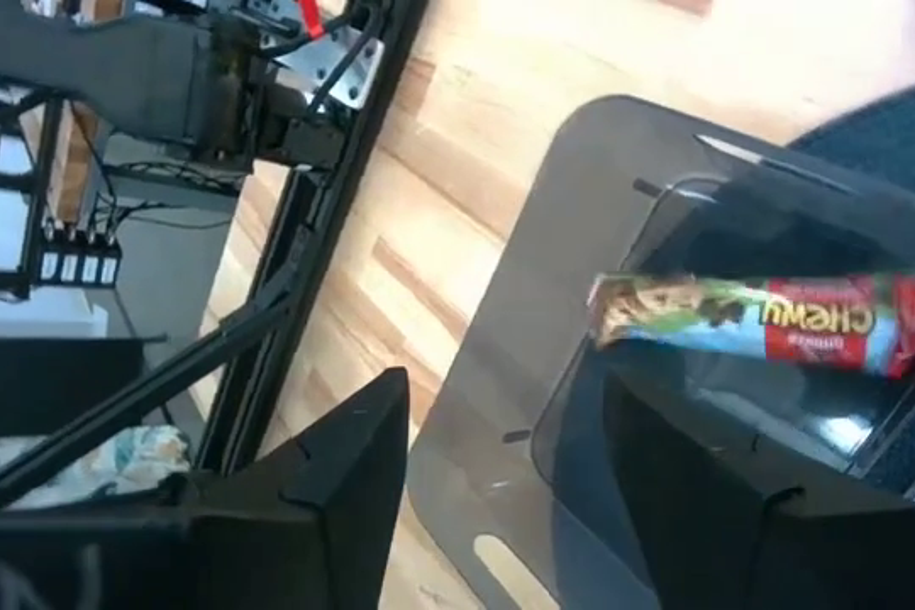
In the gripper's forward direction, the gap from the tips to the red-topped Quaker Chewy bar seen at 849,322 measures 6.8 centimeters.
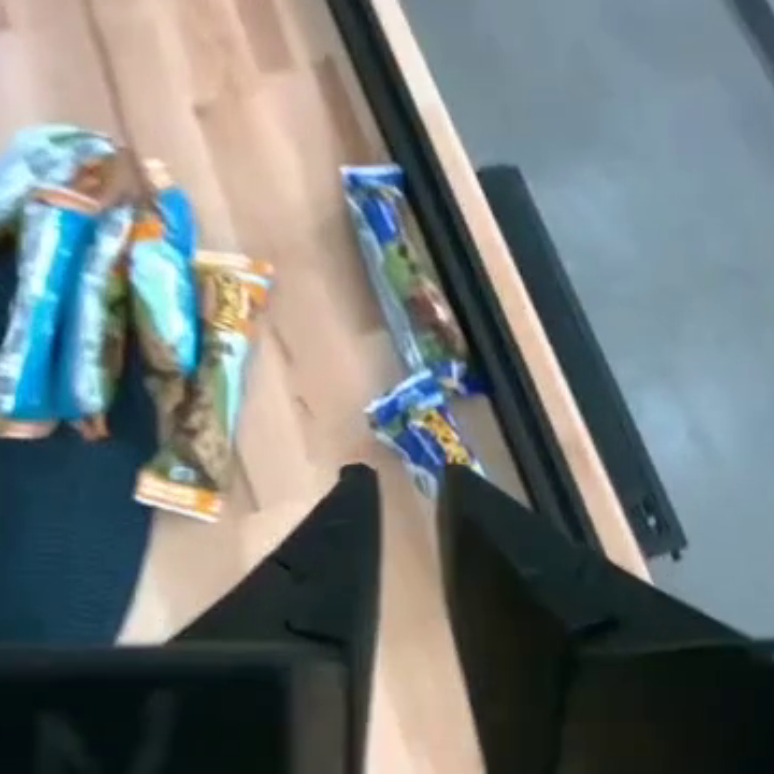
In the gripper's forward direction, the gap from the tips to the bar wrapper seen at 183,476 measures 19.6 centimeters.
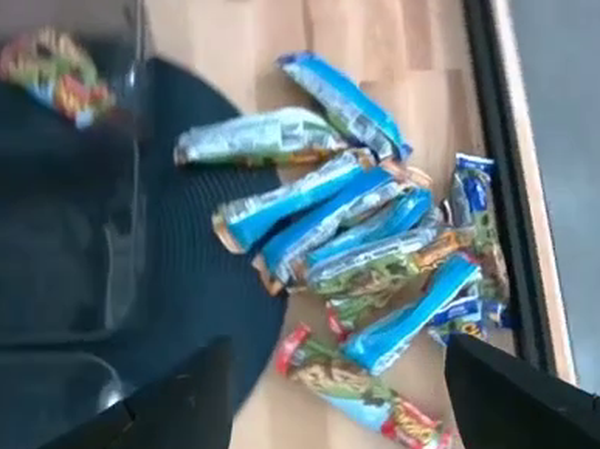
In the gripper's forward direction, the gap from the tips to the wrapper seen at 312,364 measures 20.6 centimeters.
